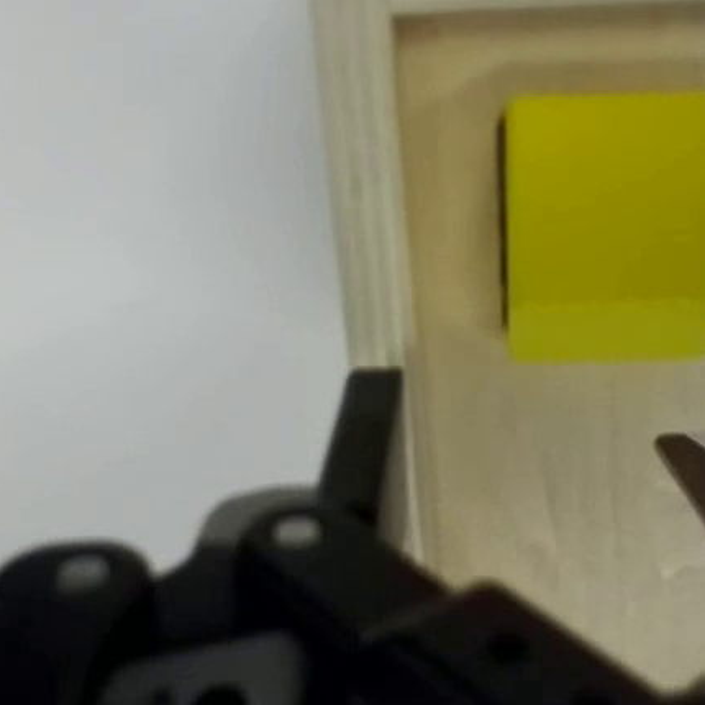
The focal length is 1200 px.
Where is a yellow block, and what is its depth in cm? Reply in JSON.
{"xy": [623, 215], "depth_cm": 15.9}
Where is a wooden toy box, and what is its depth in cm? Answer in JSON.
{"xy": [556, 535], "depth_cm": 19.6}
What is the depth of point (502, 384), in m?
0.183
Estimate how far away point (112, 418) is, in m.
0.340
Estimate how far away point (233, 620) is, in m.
0.112
